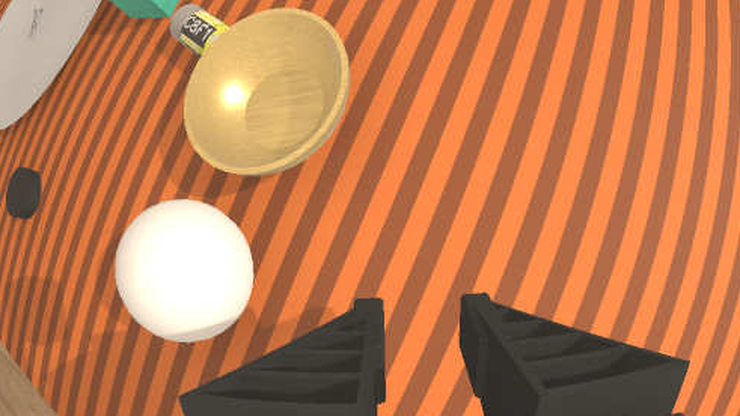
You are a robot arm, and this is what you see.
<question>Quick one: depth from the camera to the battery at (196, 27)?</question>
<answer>21.0 centimetres</answer>
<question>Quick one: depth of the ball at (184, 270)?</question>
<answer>14.7 centimetres</answer>
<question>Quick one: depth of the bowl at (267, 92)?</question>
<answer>21.6 centimetres</answer>
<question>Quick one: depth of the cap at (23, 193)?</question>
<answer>24.3 centimetres</answer>
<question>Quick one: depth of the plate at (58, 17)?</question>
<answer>29.1 centimetres</answer>
